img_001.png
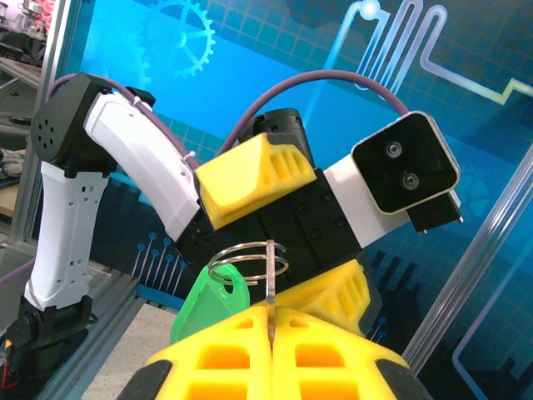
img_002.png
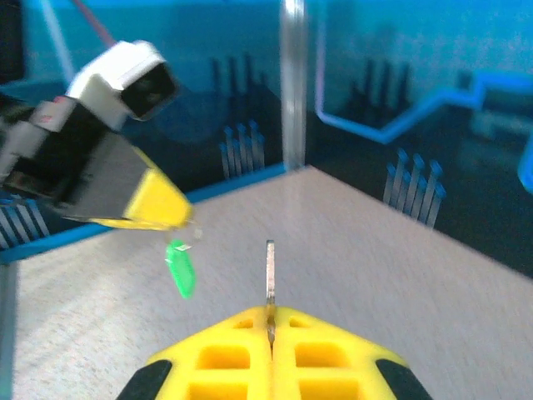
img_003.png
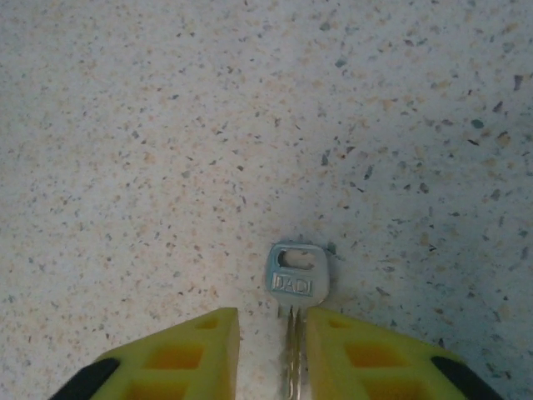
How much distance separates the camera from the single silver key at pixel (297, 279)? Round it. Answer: Approx. 11 centimetres.
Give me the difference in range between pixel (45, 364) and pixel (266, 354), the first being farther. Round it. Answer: Approx. 5 centimetres.
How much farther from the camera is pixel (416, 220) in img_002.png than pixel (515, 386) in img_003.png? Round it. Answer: 58 centimetres.
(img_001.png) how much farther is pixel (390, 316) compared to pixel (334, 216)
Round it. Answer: Approx. 65 centimetres.
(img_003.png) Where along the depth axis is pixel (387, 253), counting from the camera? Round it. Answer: Approx. 10 centimetres.
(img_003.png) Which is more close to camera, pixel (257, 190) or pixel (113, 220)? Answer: Pixel (257, 190).
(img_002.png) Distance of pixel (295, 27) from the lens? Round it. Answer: Approx. 78 centimetres.
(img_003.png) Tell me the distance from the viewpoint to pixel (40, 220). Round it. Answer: Approx. 18 centimetres.
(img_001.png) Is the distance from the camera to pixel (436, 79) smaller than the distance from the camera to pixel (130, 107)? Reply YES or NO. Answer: NO.
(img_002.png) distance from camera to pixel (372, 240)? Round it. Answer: Approx. 62 centimetres.
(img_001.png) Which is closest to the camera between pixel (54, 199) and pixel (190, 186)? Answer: Pixel (190, 186).
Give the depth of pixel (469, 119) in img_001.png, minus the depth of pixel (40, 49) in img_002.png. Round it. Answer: 14 centimetres.
